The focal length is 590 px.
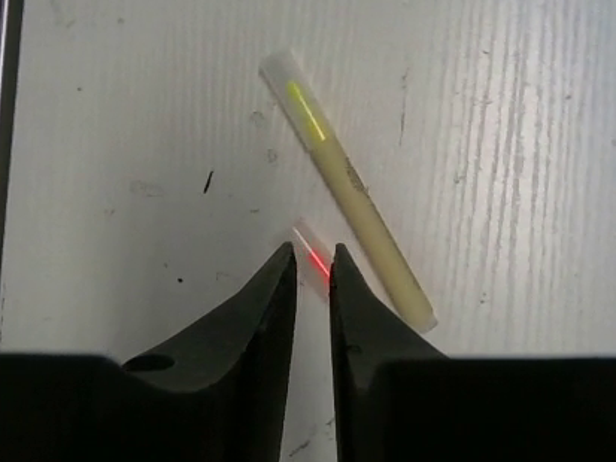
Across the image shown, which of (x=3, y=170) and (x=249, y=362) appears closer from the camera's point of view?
(x=249, y=362)

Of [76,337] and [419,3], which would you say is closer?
[419,3]

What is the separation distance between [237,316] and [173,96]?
0.503 ft

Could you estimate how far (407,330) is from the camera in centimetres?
9.1

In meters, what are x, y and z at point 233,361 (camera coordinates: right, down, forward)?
(-0.010, 0.017, 0.079)

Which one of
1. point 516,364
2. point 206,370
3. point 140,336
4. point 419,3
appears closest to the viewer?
point 516,364

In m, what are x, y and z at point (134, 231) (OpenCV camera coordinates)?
(-0.069, 0.000, 0.236)

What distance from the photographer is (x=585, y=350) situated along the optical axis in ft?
0.72

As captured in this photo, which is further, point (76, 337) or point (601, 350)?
point (76, 337)

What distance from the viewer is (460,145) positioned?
219mm

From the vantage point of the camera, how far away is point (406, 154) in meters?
0.22

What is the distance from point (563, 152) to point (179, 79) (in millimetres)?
151

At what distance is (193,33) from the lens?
22.7 cm

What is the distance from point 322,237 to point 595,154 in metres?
0.11

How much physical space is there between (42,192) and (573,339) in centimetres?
21.6

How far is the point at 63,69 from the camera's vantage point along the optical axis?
0.770 feet

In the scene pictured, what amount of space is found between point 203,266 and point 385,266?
0.07m

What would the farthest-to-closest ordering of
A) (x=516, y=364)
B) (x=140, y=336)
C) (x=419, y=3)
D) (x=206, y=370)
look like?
(x=140, y=336), (x=419, y=3), (x=206, y=370), (x=516, y=364)

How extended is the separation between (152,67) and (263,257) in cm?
8.7

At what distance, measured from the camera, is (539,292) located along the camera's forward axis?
0.22 m

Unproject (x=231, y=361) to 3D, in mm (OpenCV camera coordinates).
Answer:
(-10, 17, 79)

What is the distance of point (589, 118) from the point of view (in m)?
0.21

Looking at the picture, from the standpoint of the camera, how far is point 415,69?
21.8 centimetres
